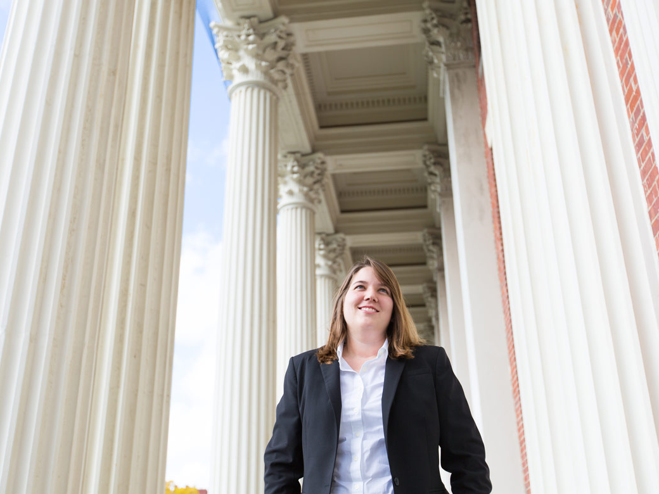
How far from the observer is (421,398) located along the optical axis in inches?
108

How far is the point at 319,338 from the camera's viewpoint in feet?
61.2

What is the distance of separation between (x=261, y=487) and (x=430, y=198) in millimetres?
12530

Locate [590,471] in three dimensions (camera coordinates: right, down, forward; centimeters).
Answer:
(147, 127, 360)

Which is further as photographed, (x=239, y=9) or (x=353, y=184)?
(x=353, y=184)

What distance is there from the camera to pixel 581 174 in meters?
3.89

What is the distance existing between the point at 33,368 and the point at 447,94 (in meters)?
9.97

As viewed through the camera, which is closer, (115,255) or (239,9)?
(115,255)

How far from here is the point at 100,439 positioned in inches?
184

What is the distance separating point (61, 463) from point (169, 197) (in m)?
2.89

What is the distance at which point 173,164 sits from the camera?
20.0 feet

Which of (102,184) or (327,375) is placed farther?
(102,184)

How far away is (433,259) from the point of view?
73.4ft

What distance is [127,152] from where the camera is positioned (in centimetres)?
552

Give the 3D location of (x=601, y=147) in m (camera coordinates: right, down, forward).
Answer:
(1.64, -0.60, 3.86)

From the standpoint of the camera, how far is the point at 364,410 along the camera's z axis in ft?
8.96

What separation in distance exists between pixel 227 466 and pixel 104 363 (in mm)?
4629

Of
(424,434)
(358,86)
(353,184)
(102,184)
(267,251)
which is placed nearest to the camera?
(424,434)

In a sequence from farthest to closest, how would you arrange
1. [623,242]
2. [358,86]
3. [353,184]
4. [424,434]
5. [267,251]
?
[353,184] → [358,86] → [267,251] → [623,242] → [424,434]

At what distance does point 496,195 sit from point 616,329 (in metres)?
6.76

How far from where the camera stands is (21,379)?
3326 millimetres

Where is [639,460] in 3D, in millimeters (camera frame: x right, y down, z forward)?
(1562, 1074, 3213)

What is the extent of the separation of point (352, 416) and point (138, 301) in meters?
3.07
